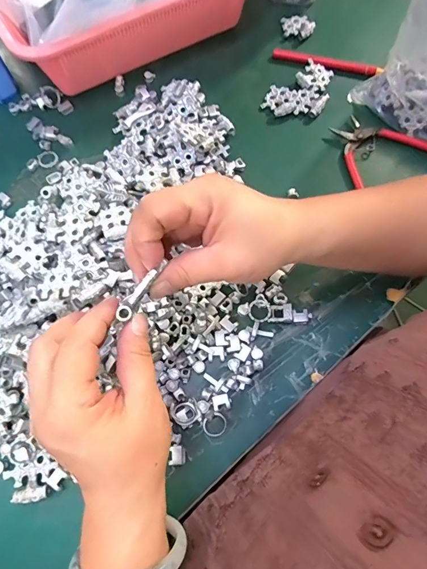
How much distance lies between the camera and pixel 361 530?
15.9 centimetres

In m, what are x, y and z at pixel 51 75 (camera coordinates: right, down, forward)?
(-0.181, -0.234, 0.402)

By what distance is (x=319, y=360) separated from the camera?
31.9 cm

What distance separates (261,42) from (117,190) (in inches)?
11.33

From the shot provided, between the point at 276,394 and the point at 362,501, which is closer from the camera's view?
the point at 362,501

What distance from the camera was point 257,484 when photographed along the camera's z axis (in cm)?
21.9

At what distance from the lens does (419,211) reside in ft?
0.808

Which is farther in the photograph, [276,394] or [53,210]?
[53,210]

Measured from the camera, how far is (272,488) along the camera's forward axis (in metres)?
0.206

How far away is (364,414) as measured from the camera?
0.199 metres

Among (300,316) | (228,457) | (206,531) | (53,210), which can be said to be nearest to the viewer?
(206,531)

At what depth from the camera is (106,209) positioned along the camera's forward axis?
346 mm

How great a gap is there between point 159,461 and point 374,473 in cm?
11.2

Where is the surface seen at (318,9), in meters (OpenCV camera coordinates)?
(0.155, -0.404, 0.528)

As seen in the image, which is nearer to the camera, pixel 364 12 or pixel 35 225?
pixel 35 225

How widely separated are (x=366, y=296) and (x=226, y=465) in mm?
196

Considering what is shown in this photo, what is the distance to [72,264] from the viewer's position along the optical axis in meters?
0.304

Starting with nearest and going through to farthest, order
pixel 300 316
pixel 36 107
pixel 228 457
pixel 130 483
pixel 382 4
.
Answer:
pixel 130 483 → pixel 228 457 → pixel 300 316 → pixel 36 107 → pixel 382 4

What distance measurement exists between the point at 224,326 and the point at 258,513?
6.09 inches

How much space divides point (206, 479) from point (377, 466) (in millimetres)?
157

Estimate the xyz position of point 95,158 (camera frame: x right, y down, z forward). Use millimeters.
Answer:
(-130, -139, 397)

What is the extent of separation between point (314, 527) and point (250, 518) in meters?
0.047

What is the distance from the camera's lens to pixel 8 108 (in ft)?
1.389
